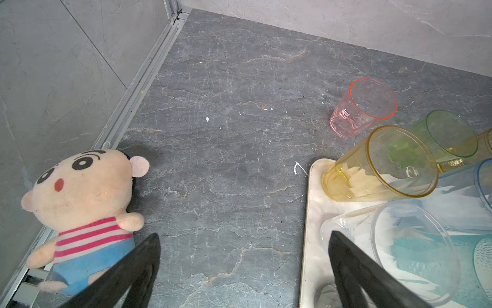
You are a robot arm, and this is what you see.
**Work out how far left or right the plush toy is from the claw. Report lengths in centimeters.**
20.5 to the left

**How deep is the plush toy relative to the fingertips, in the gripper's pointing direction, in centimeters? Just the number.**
10.1

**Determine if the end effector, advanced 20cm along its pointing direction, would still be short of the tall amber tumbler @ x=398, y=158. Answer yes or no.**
no

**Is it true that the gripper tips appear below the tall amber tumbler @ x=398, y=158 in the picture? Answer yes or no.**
yes

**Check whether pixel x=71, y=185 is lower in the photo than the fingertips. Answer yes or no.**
no

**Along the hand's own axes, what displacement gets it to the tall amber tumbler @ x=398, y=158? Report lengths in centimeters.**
21.1 to the right; 3.1 down; 14.2 forward

